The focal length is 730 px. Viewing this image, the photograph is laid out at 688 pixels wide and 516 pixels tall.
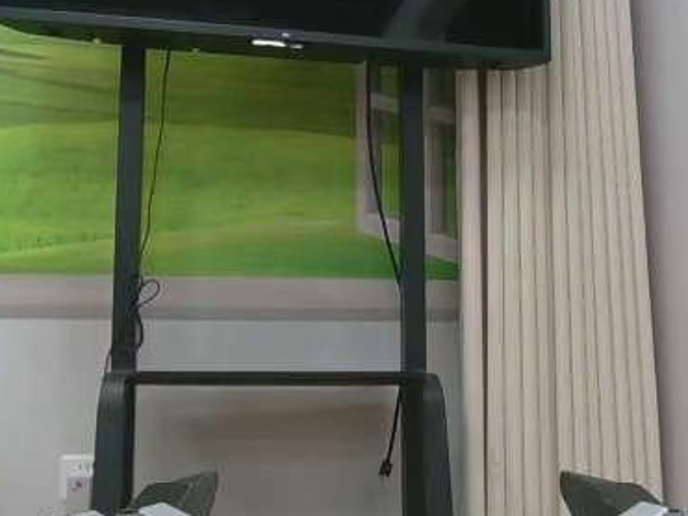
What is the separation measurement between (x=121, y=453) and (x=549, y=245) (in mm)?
856

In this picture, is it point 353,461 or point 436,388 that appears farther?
point 353,461

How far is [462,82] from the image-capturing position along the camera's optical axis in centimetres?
145.3

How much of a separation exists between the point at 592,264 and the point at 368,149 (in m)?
0.504

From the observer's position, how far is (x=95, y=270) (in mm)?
1417

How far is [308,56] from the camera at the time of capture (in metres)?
1.354

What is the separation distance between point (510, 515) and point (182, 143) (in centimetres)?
95.4

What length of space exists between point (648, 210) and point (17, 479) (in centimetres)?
132.7

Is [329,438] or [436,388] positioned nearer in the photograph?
[436,388]

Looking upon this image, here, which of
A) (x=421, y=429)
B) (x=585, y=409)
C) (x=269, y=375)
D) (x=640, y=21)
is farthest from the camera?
(x=640, y=21)

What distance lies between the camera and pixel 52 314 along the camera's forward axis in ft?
4.569

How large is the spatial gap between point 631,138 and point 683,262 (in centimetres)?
27.1

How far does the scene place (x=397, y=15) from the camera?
1.328 m

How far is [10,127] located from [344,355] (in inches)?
30.97

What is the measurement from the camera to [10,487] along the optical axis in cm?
133.2

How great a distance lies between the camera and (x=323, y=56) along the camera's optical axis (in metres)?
1.354

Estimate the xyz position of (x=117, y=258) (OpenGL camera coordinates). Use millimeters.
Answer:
(-396, -3, -1290)

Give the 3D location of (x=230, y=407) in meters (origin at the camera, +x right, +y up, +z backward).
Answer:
(-0.219, -0.291, -1.402)

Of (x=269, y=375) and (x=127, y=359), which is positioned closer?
(x=269, y=375)

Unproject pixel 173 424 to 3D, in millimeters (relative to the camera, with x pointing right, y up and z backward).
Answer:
(-327, -320, -1385)

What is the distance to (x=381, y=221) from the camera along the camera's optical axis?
59.12 inches

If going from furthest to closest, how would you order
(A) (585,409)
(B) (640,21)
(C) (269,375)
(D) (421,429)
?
1. (B) (640,21)
2. (A) (585,409)
3. (D) (421,429)
4. (C) (269,375)

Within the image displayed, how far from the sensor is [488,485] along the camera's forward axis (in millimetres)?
1307
